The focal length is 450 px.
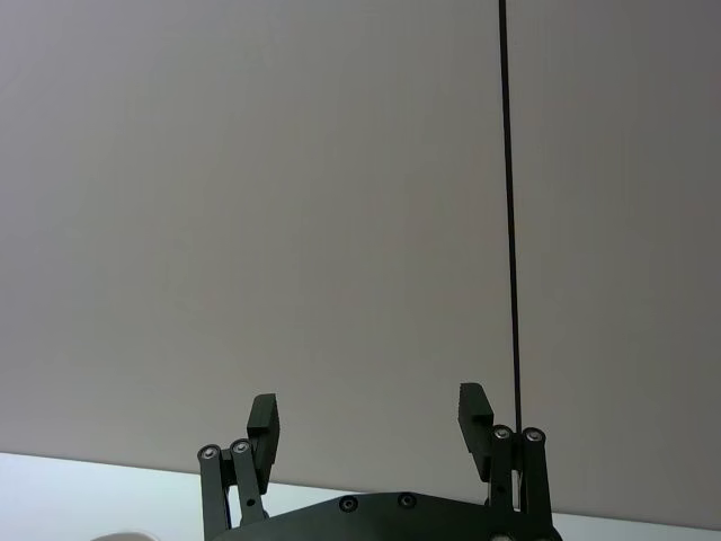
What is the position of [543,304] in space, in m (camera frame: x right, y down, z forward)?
(0.133, 0.024, 0.315)

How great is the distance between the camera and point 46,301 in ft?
1.553

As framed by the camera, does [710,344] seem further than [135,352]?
No

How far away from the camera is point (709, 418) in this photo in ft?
1.000

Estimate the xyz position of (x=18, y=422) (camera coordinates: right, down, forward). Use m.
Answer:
(-0.431, 0.193, 0.560)

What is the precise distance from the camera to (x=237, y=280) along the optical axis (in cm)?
38.8

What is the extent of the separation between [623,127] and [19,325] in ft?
2.002

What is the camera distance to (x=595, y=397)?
0.325 meters

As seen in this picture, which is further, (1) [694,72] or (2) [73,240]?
(2) [73,240]

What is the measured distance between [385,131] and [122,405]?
414 millimetres

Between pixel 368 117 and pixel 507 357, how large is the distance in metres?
0.205

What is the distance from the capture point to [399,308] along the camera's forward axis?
350 millimetres

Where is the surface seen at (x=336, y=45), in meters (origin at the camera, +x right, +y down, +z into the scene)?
(-0.014, -0.153, 0.301)

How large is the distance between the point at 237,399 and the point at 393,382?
0.535ft

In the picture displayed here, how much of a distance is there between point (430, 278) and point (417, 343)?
5.6cm

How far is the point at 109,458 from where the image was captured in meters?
0.526

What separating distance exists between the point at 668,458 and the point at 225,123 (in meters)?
0.417

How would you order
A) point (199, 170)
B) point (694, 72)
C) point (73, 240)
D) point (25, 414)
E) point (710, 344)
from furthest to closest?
point (25, 414), point (73, 240), point (199, 170), point (710, 344), point (694, 72)

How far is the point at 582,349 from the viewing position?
31.6 cm

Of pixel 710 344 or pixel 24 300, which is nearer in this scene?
pixel 710 344

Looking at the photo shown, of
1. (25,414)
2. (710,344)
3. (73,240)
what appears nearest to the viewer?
(710,344)

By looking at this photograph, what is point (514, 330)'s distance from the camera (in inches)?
12.91

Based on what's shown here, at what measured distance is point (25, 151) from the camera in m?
0.420
